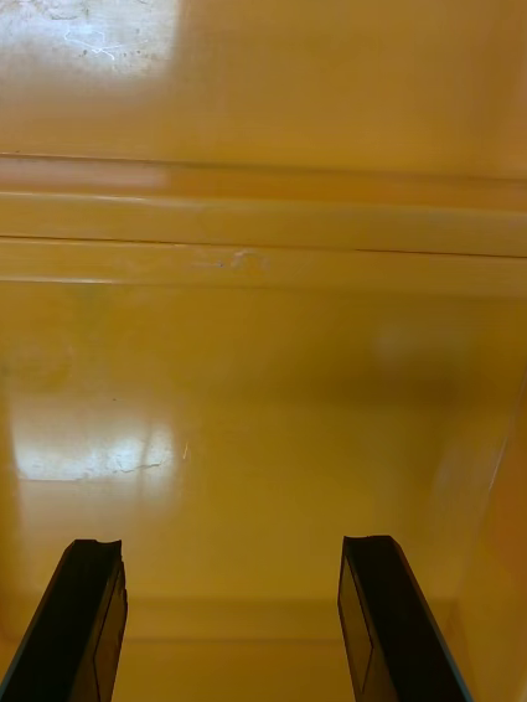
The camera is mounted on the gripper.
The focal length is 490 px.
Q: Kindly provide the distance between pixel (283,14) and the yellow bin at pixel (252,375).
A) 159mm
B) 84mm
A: A
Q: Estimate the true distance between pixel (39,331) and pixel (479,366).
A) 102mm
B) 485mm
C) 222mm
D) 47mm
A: C
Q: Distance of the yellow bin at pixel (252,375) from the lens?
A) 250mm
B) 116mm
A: A
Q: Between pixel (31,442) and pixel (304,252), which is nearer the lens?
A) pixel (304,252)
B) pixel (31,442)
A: A
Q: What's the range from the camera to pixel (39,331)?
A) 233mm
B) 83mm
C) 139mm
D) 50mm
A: A
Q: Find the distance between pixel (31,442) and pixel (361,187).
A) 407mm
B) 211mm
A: B
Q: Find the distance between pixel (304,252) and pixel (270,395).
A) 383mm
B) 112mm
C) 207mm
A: B
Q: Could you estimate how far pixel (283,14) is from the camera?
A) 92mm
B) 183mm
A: B
